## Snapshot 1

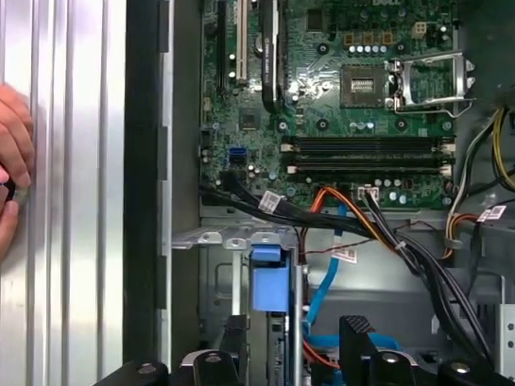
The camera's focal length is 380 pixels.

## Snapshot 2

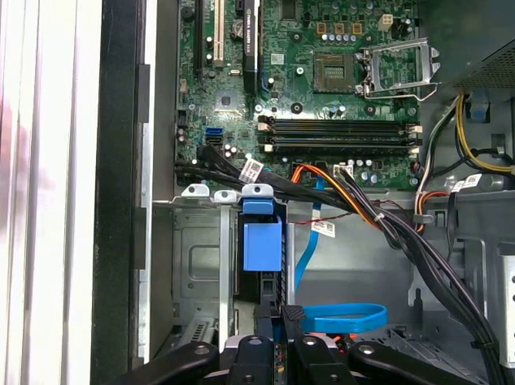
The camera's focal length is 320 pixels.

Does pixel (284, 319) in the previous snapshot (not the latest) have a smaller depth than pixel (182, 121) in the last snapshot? yes
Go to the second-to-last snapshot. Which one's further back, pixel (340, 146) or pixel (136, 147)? pixel (340, 146)
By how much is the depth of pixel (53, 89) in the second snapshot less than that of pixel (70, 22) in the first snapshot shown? 0.070 meters
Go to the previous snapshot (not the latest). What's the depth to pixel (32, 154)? roughly 0.407 meters
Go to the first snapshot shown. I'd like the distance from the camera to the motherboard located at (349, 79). roughly 0.358 meters
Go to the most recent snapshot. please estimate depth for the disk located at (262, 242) roughly 0.178 meters
